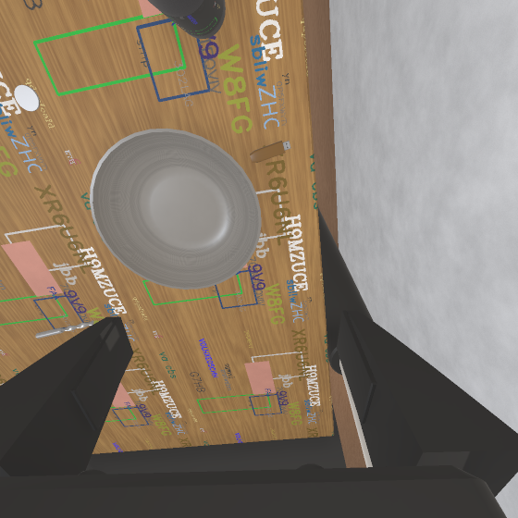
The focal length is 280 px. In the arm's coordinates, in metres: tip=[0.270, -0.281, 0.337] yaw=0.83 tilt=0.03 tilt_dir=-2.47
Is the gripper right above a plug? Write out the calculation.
Plug: at (269, 151)
Where the gripper would land: (254, 170)
Error right in the picture ≈ 0.017 m
Error up in the picture ≈ 0.021 m
Picture right, in the arm's axes = (cos(yaw), sin(yaw)) = (cos(0.83), sin(0.83)) = (0.675, 0.738)
Picture up, in the arm's axes = (-sin(yaw), cos(yaw)) = (-0.738, 0.675)
Move = error right × picture right + error up × picture up = 0.017 × (0.675, 0.738) + 0.021 × (-0.738, 0.675) = (-0.004, 0.027) m
Goal = tip + move = (0.270, -0.281) + (-0.004, 0.027) = (0.266, -0.254) m
Distance to move = √((-0.004)² + 0.027²) = 0.027 m
Lined up (within 0.02 m)? 0.027 ≥ 0.02, so no
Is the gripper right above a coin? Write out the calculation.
Coin: at (27, 98)
Where the gripper would land: (254, 170)
Error right in the picture ≈ -0.226 m
Error up in the picture ≈ 0.077 m
Picture right, in the arm's axes = (cos(yaw), sin(yaw)) = (cos(0.83), sin(0.83)) = (0.675, 0.738)
Picture up, in the arm's axes = (-sin(yaw), cos(yaw)) = (-0.738, 0.675)
Move = error right × picture right + error up × picture up = -0.226 × (0.675, 0.738) + 0.077 × (-0.738, 0.675) = (-0.209, -0.115) m
Goal = tip + move = (0.270, -0.281) + (-0.209, -0.115) = (0.061, -0.396) m
Distance to move = √((-0.209)² + (-0.115)²) = 0.239 m
Lined up (within 0.02 m)? 0.239 ≥ 0.02, so no
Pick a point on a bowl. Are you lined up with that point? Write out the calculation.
Bowl: at (175, 208)
Where the gripper would land: (254, 170)
Error right in the picture ≈ -0.097 m
Error up in the picture ≈ -0.041 m
Picture right, in the arm's axes = (cos(yaw), sin(yaw)) = (cos(0.83), sin(0.83)) = (0.675, 0.738)
Picture up, in the arm's axes = (-sin(yaw), cos(yaw)) = (-0.738, 0.675)
Move = error right × picture right + error up × picture up = -0.097 × (0.675, 0.738) + (-0.041) × (-0.738, 0.675) = (-0.035, -0.099) m
Goal = tip + move = (0.270, -0.281) + (-0.035, -0.099) = (0.235, -0.380) m
Distance to move = √((-0.035)² + (-0.099)²) = 0.105 m
Lined up (within 0.02 m)? 0.105 ≥ 0.02, so no
